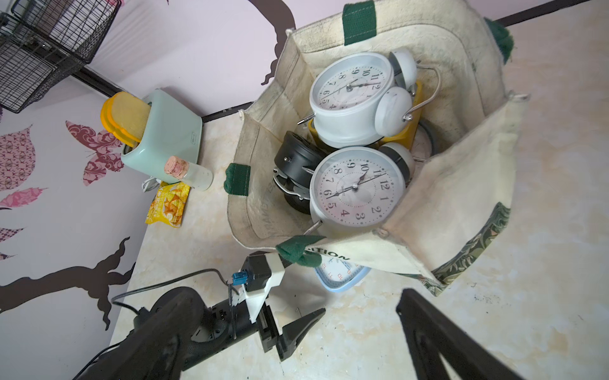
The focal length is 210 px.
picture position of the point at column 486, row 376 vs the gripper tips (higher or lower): lower
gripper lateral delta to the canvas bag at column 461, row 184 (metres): right 0.13
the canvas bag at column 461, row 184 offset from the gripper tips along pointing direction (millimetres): 90
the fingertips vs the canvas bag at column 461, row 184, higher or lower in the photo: lower
